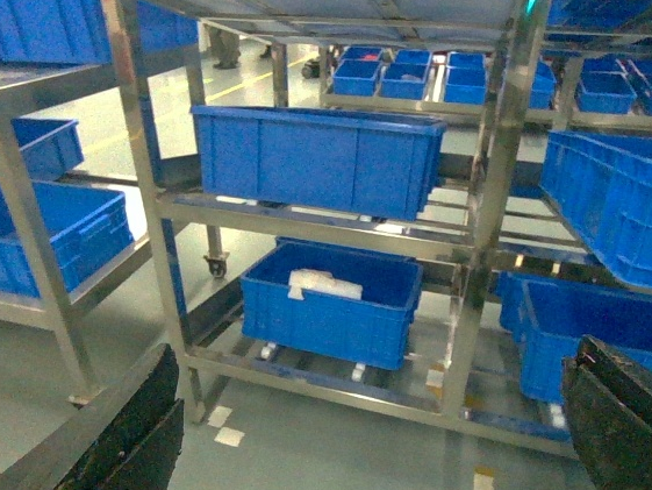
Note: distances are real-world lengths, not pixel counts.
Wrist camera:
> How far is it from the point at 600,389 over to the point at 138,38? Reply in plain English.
Best guess: 95.8 cm.
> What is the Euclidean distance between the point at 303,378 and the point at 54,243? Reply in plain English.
66.8 cm
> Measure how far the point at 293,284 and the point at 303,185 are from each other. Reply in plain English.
Around 30.9 cm, point to point.
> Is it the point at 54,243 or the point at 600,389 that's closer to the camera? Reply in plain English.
the point at 600,389
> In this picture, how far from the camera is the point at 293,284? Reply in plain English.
113.8 cm.
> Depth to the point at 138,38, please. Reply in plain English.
Roughly 86.3 cm.
